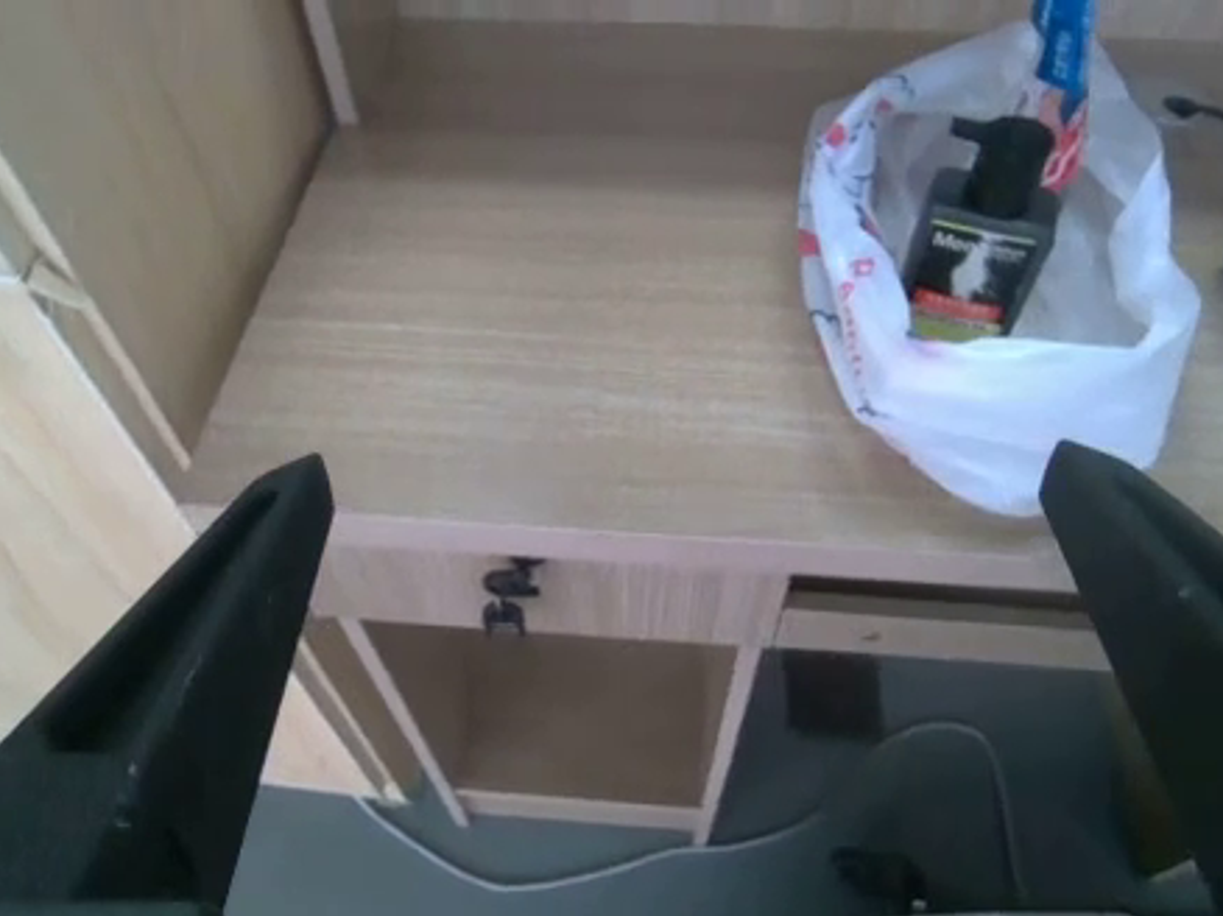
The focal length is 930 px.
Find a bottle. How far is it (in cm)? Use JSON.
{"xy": [984, 235], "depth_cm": 44.1}
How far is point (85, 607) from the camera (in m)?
0.673
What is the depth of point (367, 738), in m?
0.901
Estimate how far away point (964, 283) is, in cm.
46.6
